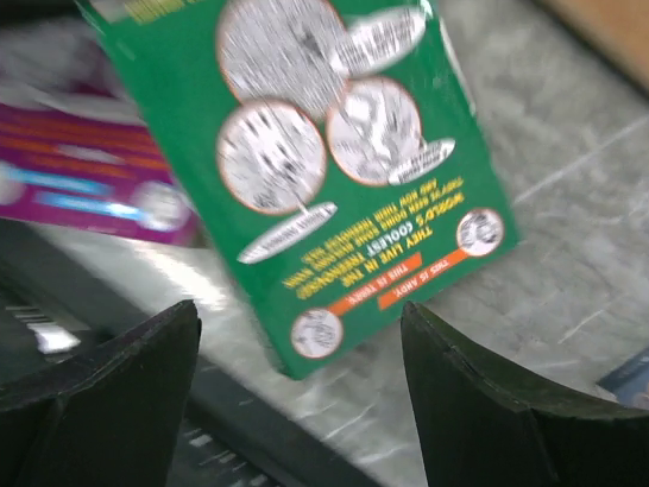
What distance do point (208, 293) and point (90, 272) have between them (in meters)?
0.068

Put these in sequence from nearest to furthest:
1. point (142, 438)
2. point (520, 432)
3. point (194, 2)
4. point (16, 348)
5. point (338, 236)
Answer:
point (520, 432) < point (142, 438) < point (194, 2) < point (338, 236) < point (16, 348)

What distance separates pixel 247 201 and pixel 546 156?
169 mm

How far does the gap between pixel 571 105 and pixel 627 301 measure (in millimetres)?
111

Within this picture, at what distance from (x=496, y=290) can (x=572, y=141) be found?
9.1cm

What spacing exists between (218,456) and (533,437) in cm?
23.3

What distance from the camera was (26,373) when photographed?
25.4 cm

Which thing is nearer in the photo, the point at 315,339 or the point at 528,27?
the point at 315,339

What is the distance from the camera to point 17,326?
255 mm

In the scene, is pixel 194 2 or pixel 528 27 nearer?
pixel 194 2

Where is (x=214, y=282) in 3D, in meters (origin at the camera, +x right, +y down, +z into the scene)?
(-0.061, 0.021, 0.256)

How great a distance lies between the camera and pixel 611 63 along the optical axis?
10.08 inches

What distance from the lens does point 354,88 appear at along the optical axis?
206 mm

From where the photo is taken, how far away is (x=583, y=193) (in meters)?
0.256

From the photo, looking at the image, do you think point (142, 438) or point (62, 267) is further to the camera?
point (62, 267)

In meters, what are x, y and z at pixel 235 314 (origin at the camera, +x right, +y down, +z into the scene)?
(-0.049, 0.039, 0.256)

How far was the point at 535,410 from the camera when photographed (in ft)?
0.216

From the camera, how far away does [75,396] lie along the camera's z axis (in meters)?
0.074

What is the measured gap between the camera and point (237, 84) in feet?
0.606

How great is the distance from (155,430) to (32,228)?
0.670 ft

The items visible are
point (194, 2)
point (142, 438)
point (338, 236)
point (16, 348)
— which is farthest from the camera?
point (16, 348)

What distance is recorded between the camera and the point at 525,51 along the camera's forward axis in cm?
25.7

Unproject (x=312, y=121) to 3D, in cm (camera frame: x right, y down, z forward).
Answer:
(-0.5, -5.1, 19.9)
